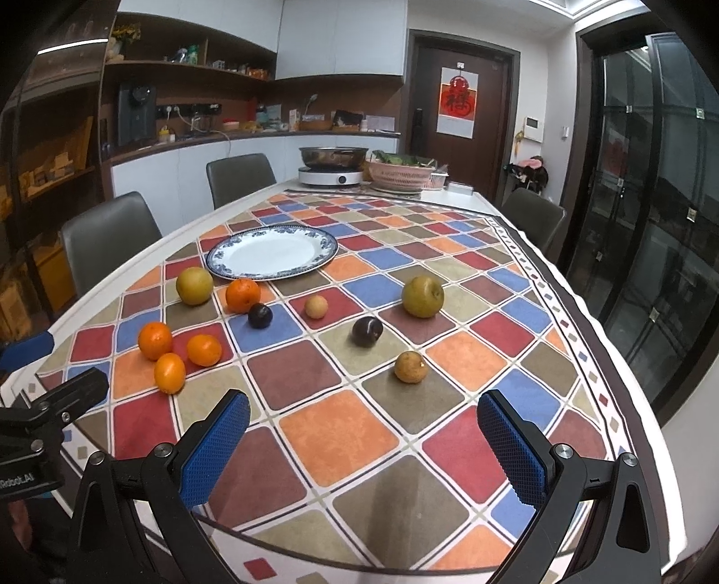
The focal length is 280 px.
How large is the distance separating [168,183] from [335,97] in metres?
1.660

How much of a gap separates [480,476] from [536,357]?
17.0 centimetres

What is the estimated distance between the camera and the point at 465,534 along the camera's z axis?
126 millimetres

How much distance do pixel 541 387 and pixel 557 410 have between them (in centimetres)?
3.2

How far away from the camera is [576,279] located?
1.543 metres

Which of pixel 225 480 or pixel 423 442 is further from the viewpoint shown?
pixel 423 442

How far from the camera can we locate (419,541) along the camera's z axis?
0.125 metres

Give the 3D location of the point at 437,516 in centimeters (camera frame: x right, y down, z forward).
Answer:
(4.8, 13.5, 13.9)

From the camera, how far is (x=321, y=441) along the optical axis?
18.4 cm

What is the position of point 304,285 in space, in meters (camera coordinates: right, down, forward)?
(-0.079, -0.032, 0.360)

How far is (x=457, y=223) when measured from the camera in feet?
2.174

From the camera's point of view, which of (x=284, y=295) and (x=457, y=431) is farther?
(x=284, y=295)

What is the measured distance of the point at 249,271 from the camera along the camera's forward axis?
1.245 feet

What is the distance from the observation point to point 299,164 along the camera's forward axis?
6.394 ft

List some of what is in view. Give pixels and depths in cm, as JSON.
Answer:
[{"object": "small plums", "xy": [367, 331], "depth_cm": 26.0}]

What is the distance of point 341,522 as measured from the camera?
5.31 inches

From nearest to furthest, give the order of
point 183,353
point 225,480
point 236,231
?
point 225,480, point 183,353, point 236,231

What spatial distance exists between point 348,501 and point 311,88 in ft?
8.659
